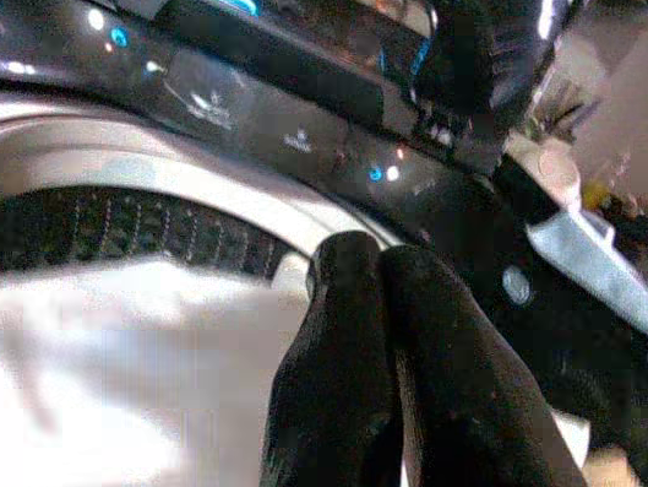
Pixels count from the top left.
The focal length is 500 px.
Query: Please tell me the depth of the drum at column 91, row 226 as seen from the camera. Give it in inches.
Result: 20.5 inches.
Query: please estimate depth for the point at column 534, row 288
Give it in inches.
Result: 12.8 inches.
